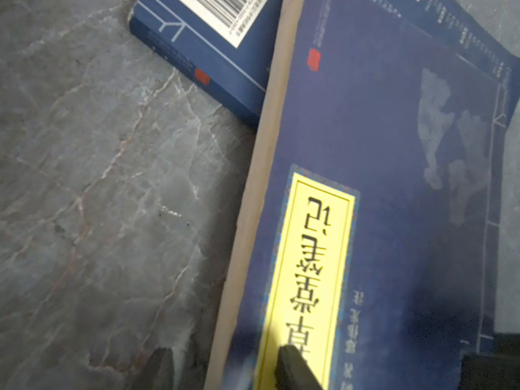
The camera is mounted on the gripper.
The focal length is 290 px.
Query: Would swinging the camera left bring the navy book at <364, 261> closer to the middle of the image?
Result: no
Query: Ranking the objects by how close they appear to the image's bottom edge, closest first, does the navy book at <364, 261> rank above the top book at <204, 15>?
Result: yes
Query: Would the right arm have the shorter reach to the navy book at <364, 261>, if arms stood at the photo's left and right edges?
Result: yes
